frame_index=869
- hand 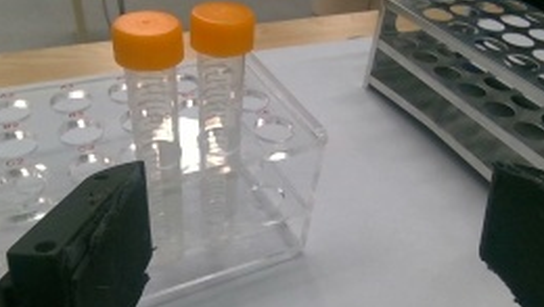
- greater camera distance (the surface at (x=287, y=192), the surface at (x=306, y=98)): surface at (x=306, y=98)
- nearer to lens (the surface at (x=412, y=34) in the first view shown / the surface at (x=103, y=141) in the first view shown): surface at (x=103, y=141) in the first view shown
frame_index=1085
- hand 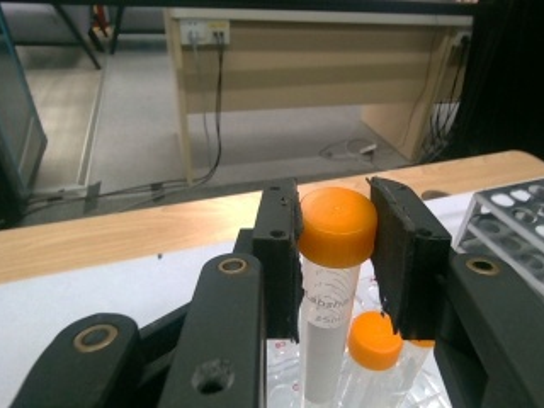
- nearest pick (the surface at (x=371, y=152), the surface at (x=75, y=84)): surface at (x=371, y=152)
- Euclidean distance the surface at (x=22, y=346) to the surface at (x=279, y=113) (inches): 87.8
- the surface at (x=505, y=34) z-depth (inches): 46.6
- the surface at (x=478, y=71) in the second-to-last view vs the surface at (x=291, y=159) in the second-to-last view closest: surface at (x=291, y=159) in the second-to-last view
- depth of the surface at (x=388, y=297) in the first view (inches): 8.3
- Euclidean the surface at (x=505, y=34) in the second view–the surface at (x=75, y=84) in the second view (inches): 103.4
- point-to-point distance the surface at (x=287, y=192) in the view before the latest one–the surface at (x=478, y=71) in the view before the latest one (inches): 7.5
